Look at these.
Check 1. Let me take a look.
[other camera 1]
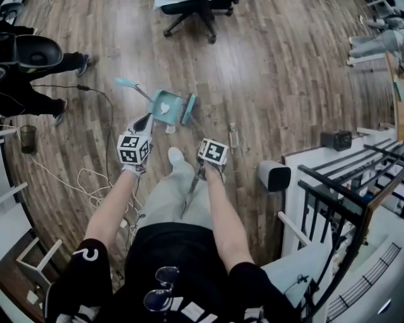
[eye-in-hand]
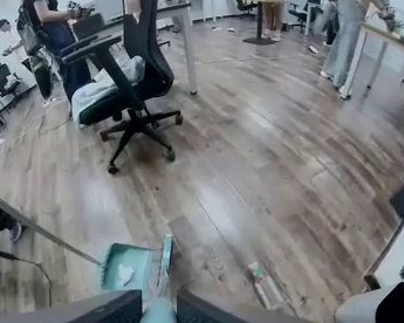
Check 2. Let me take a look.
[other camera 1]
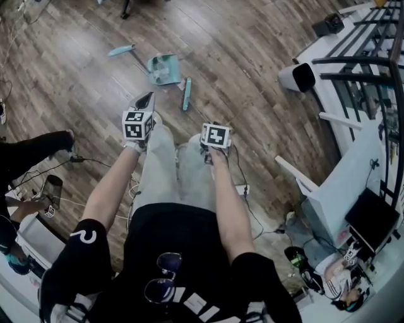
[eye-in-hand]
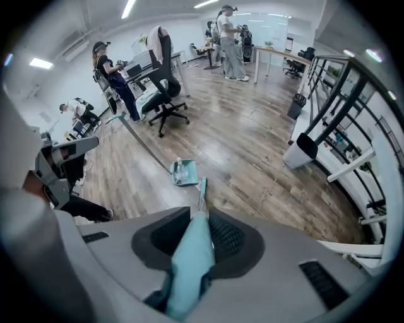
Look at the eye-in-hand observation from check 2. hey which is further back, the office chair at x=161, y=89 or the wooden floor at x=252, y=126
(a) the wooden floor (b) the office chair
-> a
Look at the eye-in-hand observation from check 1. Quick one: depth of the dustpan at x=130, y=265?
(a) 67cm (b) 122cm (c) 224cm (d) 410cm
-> a
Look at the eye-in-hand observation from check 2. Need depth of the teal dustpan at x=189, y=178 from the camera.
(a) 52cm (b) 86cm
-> b
